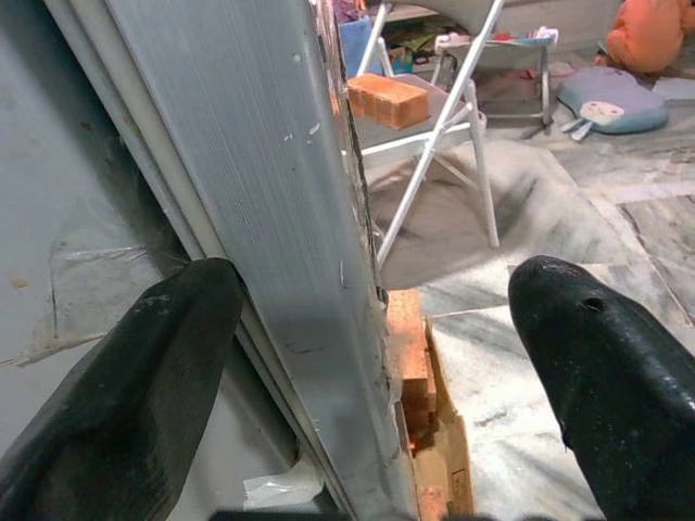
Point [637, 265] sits 107.3cm from the camera.
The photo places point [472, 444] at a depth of 84.9cm.
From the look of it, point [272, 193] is 8.6cm from the camera.
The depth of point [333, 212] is 9.3cm.
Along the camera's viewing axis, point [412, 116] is 94.0cm out.
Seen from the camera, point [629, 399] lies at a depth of 6.3cm.
